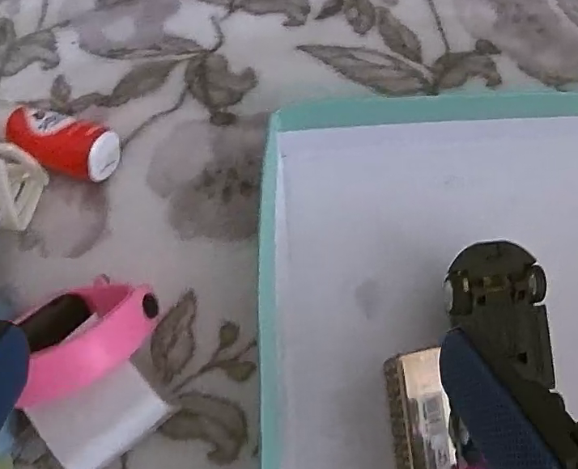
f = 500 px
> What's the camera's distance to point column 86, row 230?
Approx. 19.4 cm
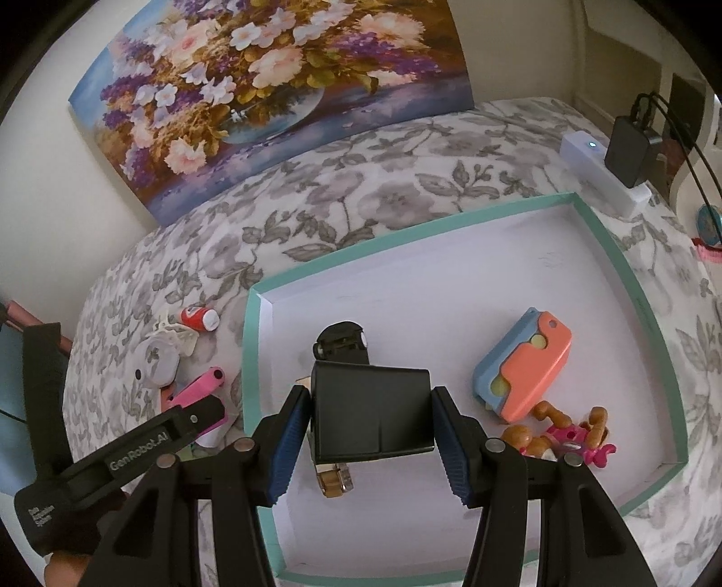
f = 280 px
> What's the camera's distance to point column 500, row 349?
Approx. 15.3 cm
